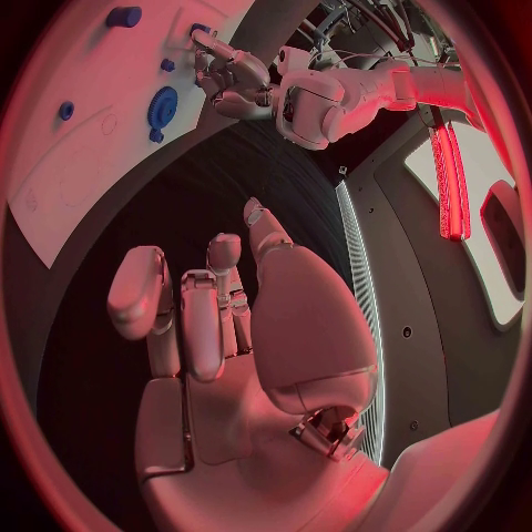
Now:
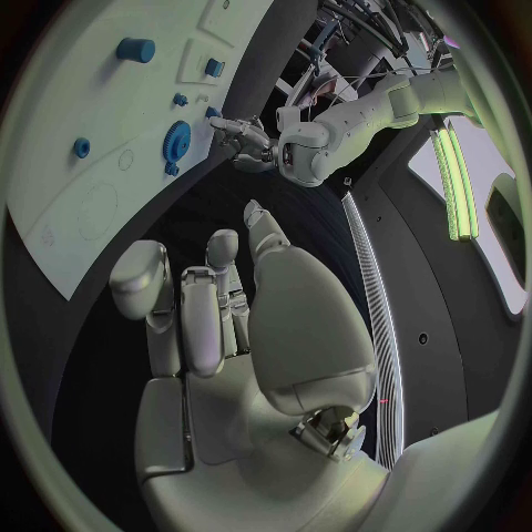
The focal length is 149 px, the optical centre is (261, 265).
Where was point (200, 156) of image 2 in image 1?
[188, 126]
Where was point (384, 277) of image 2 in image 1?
[372, 269]
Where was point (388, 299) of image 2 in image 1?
[375, 291]
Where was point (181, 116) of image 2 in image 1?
[168, 82]
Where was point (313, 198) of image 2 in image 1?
[306, 183]
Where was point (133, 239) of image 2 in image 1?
[116, 208]
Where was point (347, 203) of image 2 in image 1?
[340, 191]
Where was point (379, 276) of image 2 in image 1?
[367, 267]
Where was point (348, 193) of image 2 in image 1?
[342, 182]
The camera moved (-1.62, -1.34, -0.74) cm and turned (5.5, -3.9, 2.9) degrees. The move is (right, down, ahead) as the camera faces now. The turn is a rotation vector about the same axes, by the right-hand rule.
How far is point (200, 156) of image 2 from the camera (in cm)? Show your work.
Same point in image 1: (188, 126)
Lens distortion: too large to triangulate
Estimated depth ~ 31.4 cm
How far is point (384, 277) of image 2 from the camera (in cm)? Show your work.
Same point in image 1: (372, 269)
Lens distortion: too large to triangulate
Estimated depth ~ 131.9 cm
